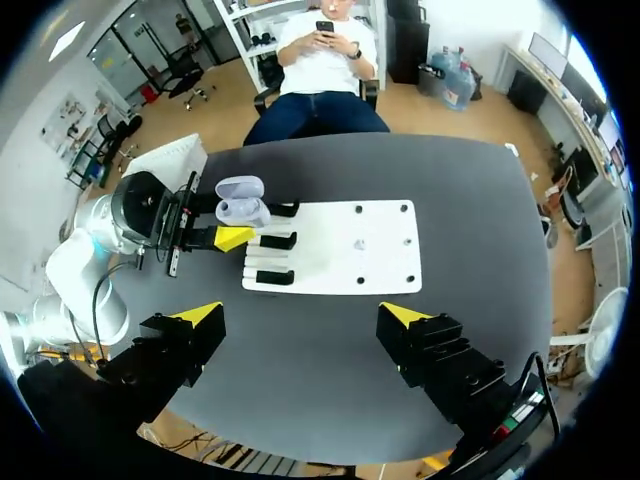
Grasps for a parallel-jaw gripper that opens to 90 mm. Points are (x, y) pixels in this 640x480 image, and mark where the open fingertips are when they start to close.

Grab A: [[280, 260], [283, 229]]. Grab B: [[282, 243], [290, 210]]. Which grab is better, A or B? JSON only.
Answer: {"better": "A", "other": "finger_hits_object"}

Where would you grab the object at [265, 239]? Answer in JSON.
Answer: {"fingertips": [[280, 256], [282, 233]]}

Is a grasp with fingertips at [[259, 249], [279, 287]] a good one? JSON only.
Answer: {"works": false, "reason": "blocked"}

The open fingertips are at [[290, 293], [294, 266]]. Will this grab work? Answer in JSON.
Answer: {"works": true}

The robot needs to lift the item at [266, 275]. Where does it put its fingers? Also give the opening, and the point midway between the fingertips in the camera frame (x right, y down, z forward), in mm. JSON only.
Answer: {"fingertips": [[278, 291], [280, 267]], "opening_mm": 41, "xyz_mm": [-47, 76, 339]}

